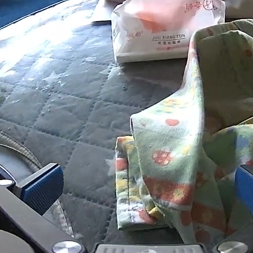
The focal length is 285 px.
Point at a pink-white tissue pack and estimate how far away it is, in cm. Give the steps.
Pixel: (168, 24)
Opposite edges: (111, 38), (224, 12)
Span in pixels = √((224 − 111)² + (38 − 12)²) = 116 px
Real span ≈ 13.1 cm
Depth = focal length × real span ÷ span in pixels = 285 × 13.1 ÷ 116 = 32.2 cm
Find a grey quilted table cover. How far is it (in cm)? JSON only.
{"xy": [15, 89], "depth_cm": 32.0}
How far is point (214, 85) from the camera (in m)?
0.256
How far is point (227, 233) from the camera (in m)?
0.161
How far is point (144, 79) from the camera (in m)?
0.309
